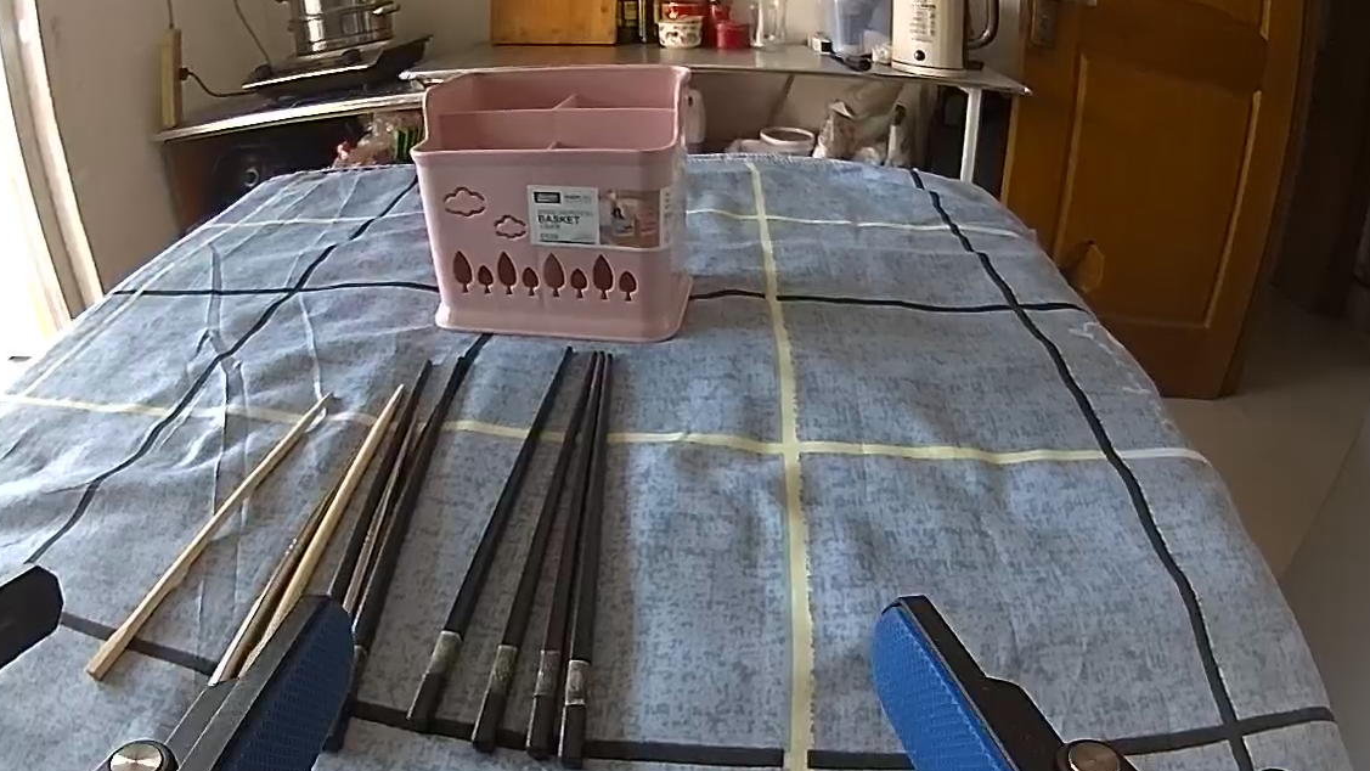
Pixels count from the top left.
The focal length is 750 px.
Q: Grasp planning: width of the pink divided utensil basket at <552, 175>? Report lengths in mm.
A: roughly 145 millimeters
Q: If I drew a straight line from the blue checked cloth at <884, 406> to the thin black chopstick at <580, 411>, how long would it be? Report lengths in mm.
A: roughly 147 millimeters
